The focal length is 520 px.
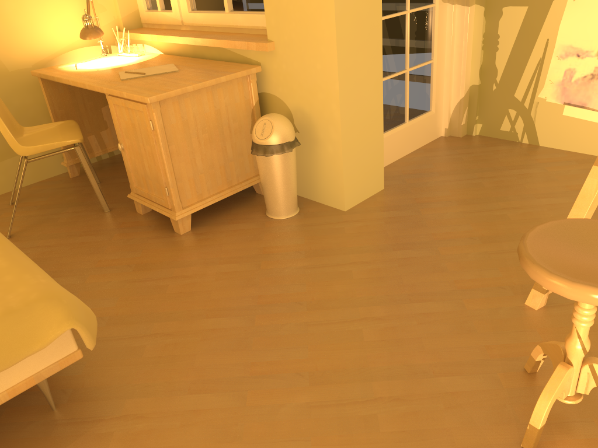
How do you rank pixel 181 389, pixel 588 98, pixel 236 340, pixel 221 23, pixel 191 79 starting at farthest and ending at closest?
pixel 221 23, pixel 191 79, pixel 236 340, pixel 181 389, pixel 588 98

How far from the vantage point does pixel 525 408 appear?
1.52m

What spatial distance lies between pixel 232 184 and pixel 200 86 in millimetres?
581

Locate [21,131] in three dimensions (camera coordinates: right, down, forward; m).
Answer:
(-1.62, -0.54, 3.02)

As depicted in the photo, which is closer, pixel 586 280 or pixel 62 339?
pixel 586 280

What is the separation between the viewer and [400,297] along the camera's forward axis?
2.04m

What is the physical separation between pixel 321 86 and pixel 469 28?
132cm

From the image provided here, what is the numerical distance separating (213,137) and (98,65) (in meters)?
1.05

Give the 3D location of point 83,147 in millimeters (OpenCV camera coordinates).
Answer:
(-1357, -480, 3265)

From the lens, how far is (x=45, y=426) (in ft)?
5.31

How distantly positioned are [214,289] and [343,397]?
81cm

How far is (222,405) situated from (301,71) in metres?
1.63

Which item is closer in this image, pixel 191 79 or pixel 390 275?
pixel 390 275

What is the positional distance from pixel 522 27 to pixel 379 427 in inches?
102

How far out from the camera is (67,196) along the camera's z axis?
128 inches

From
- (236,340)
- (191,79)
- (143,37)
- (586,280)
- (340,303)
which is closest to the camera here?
(586,280)

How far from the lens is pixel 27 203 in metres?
3.20

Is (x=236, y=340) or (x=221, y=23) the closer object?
(x=236, y=340)

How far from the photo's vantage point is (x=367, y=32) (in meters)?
2.46

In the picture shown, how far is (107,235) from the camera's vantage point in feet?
8.93

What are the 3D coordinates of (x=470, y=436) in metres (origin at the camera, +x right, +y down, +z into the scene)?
(0.48, 0.60, 1.45)

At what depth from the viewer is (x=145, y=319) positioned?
206 centimetres

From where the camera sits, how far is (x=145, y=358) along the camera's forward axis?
1.86m
